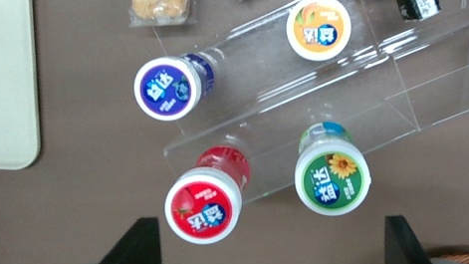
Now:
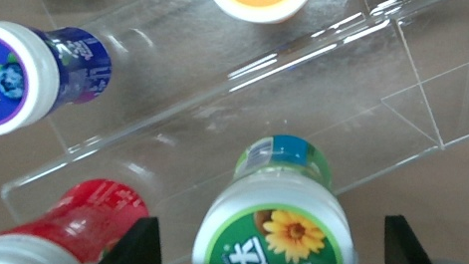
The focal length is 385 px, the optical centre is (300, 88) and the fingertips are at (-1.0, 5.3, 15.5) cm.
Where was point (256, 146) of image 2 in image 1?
[313, 128]
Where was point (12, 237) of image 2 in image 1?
[201, 168]
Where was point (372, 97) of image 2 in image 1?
[378, 99]
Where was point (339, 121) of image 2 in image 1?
[358, 113]
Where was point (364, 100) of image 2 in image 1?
[373, 101]
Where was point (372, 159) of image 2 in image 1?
[378, 137]
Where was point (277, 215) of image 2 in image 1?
[335, 156]
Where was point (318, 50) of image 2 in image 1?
[347, 73]
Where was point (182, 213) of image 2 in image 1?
[267, 165]
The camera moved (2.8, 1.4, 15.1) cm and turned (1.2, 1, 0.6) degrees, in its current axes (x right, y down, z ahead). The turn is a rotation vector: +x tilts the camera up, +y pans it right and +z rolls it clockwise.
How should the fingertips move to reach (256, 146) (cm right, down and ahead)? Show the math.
In image 1: (313, 128)
Lens distortion: small
With the camera's turn undone = (313, 128) rotated by (-1.2, -1, -0.6) degrees = (307, 136)
Shift in x = 307 - 256 = 51 px
Pixels from centre = 307 - 300 = 7 px
Depth = (focal length * move right - pixels from centre * move ahead) / shift = (385 * 2.8 - 7 * 15.1) / 51 = (1078 - 105.7) / 51 = 972.3 / 51 = 19.1 cm
Right of the camera = (x - centre x) * depth / focal length = (256 - 300) * 19.1 / 385 = -2.2 cm
Down from the camera = (y - centre y) * depth / focal length = (146 - 88) * 19.1 / 385 = 2.9 cm
From the fingertips = (right, down, depth) - fingertips = (-2.2, 2.9, 19.1) - (-1.0, 5.3, 15.5) = (-1.2, -2.4, 3.6) cm
Between the fingers? no
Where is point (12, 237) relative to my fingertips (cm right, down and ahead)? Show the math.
In image 1: (201, 168)
Lens distortion: small
With the camera's turn undone = (201, 168) rotated by (-1.2, -1, -0.6) degrees = (194, 178)
Shift in x = 194 - 12 = 182 px
Pixels from centre = 194 - 300 = -106 px
Depth = (focal length * move right - pixels from centre * move ahead) / shift = (385 * 2.8 - (-106) * 15.1) / 182 = (1078 - (-1600.6)) / 182 = 2678.6 / 182 = 14.7 cm
Right of the camera: about -11.1 cm
Down from the camera: about 5.8 cm
From the fingertips = (right, down, depth) - fingertips = (-11.1, 5.8, 14.7) - (-1.0, 5.3, 15.5) = (-10.1, 0.5, -0.8) cm
Between the fingers? no
